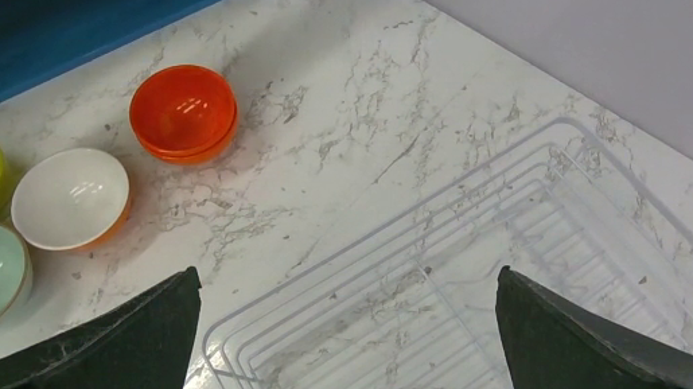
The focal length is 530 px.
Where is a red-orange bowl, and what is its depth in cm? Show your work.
Location: (183, 113)
Edges: (136, 135), (230, 88)
Size in the image = √((230 - 136)² + (135 - 88)²) = 105 px
Actual size ≈ 11.2 cm
Distance from the camera = focal length · actual size / size in the image = 530 · 11.2 / 105 = 56.5 cm
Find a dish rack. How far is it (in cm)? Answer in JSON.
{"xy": [362, 373], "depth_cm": 50.8}
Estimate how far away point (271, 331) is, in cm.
52.6
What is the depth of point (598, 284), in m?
0.55
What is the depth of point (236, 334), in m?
0.52
